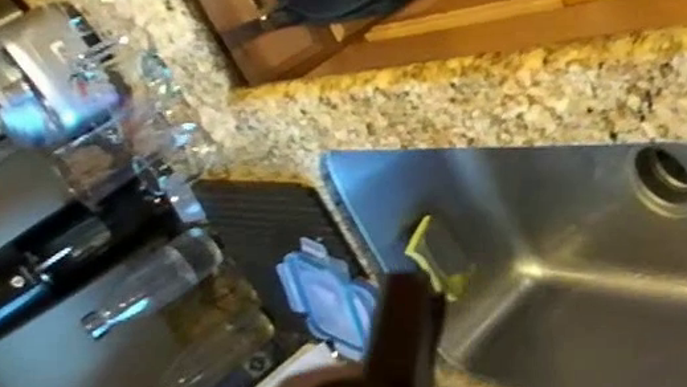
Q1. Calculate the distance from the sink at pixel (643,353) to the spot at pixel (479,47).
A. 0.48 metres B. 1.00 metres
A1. A

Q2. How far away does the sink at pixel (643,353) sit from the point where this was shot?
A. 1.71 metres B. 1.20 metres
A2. B

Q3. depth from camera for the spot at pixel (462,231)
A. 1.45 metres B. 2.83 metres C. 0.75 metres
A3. A

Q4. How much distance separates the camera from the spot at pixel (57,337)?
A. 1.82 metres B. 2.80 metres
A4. A

